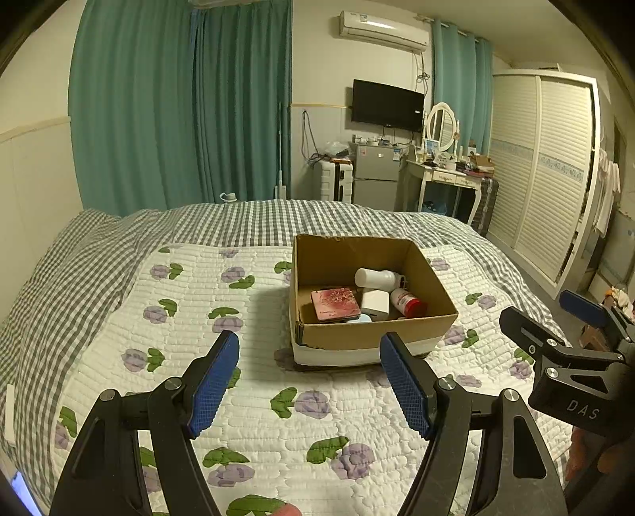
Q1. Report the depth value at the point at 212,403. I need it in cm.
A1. approx. 7.9 centimeters

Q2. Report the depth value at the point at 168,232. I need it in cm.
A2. approx. 55.8 centimeters

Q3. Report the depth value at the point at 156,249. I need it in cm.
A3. approx. 48.1 centimeters

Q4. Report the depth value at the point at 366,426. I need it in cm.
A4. approx. 23.0 centimeters

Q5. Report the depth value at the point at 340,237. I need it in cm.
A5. approx. 40.5 centimeters

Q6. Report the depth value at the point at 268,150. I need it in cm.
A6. approx. 214.7 centimeters

